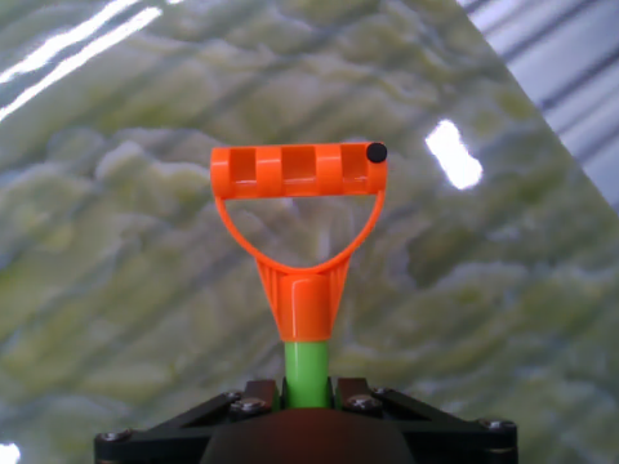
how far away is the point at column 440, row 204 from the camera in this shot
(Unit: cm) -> The point at column 440, row 204 sits about 35.6 cm away.
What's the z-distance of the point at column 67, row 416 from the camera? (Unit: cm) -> It's 34.0 cm away.
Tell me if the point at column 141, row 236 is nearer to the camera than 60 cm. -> yep
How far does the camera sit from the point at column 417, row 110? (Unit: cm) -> It's roughly 36.0 cm from the lens.
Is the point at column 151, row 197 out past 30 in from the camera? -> nope
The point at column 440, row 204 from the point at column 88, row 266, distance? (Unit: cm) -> I get 21.4 cm.
